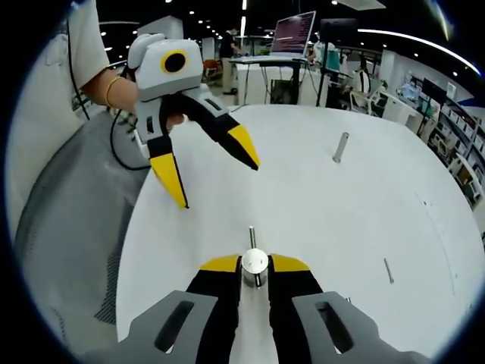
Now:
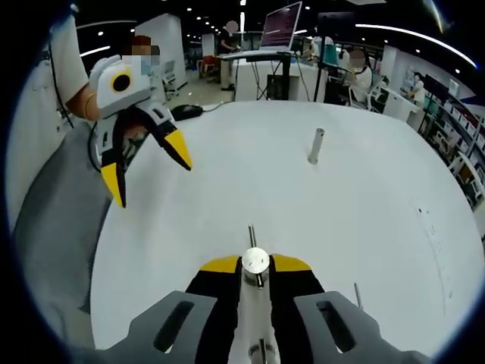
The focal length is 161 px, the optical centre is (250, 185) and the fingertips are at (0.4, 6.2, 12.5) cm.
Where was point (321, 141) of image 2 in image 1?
[346, 143]
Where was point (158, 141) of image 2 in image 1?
[211, 135]
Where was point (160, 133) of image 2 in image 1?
[217, 126]
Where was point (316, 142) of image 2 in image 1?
[341, 144]
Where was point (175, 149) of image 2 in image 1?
[241, 144]
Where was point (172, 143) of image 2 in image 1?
[237, 138]
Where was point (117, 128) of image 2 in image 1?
[162, 114]
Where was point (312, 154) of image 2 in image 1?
[336, 154]
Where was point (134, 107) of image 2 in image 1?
[181, 94]
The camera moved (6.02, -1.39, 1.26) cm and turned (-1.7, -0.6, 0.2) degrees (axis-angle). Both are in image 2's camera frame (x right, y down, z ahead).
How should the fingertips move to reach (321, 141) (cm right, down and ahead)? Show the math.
Same point in image 1: (346, 143)
Lens distortion: too large to triangulate
Depth by eye: about 23.2 cm
Right of the camera: about 11.3 cm
Down from the camera: about -7.0 cm
Offset = (right, down, depth) - fingertips = (11.3, -7.0, 23.2) - (0.4, 6.2, 12.5) = (10.9, -13.2, 10.7) cm
Between the fingers? no
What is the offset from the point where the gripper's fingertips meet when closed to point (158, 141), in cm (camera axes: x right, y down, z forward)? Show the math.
Same point in image 1: (211, 135)
Lens distortion: too large to triangulate
Depth by eye: about 15.9 cm
Right of the camera: about -10.6 cm
Down from the camera: about -5.0 cm
Offset = (right, down, depth) - fingertips = (-10.6, -5.0, 15.9) - (0.4, 6.2, 12.5) = (-11.0, -11.2, 3.4) cm
Between the fingers? no
